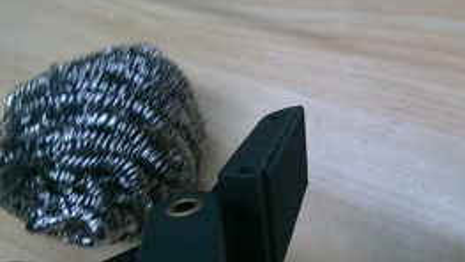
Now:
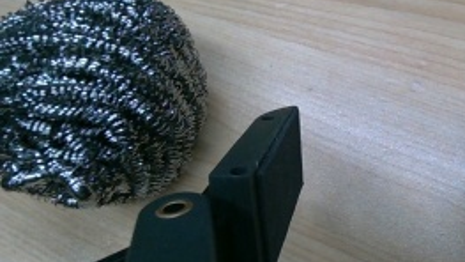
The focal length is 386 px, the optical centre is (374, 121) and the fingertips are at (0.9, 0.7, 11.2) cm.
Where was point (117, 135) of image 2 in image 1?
[130, 181]
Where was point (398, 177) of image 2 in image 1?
[380, 211]
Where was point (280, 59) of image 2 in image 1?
[271, 104]
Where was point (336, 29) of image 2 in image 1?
[322, 75]
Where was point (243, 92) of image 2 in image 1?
[238, 135]
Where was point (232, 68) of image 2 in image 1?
[228, 113]
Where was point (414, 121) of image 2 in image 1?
[393, 158]
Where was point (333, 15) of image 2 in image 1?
[319, 62]
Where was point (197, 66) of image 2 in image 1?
[197, 114]
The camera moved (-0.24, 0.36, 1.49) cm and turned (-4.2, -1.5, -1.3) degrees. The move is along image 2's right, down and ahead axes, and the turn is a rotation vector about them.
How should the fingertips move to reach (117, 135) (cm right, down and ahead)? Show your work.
Match in image 1: (130, 181)
Lens distortion: small
Without the rotation = (130, 181) rotated by (4.2, 1.5, 1.3) degrees = (145, 146)
Parallax in x = 145 - 117 = 28 px
Pixels from centre = 145 - 374 = -229 px
Depth = (focal length · move right - pixels from centre · move ahead) / parallax = (386 · (-0.24) - (-229) · 1.49) / 28 = (-92.64 - (-341.21)) / 28 = 248.57 / 28 = 8.9 cm
Right of the camera = (x - centre x) · depth / focal length = (117 - 374) · 8.9 / 386 = -5.9 cm
Down from the camera = (y - centre y) · depth / focal length = (135 - 121) · 8.9 / 386 = 0.3 cm
From the fingertips = (right, down, depth) - fingertips = (-5.9, 0.3, 8.9) - (0.9, 0.7, 11.2) = (-6.8, -0.4, -2.3) cm
Would the fingertips close on that exact spot? no
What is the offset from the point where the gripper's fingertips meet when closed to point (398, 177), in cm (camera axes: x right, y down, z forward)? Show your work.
Match in image 1: (380, 211)
Lens distortion: small
Without the rotation = (380, 211) rotated by (4.2, 1.5, 1.3) degrees = (388, 182)
Parallax in x = 388 - 398 = -10 px
Pixels from centre = 388 - 374 = 14 px
Depth = (focal length · move right - pixels from centre · move ahead) / parallax = (386 · (-0.24) - 14 · 1.49) / (-10) = (-92.64 - 20.86) / (-10) = -113.5 / (-10) = 11.3 cm
Right of the camera = (x - centre x) · depth / focal length = (398 - 374) · 11.3 / 386 = 0.7 cm
Down from the camera = (y - centre y) · depth / focal length = (177 - 121) · 11.3 / 386 = 1.6 cm
From the fingertips = (right, down, depth) - fingertips = (0.7, 1.6, 11.3) - (0.9, 0.7, 11.2) = (-0.2, 0.9, 0.1) cm
Would the fingertips close on that exact spot? maybe
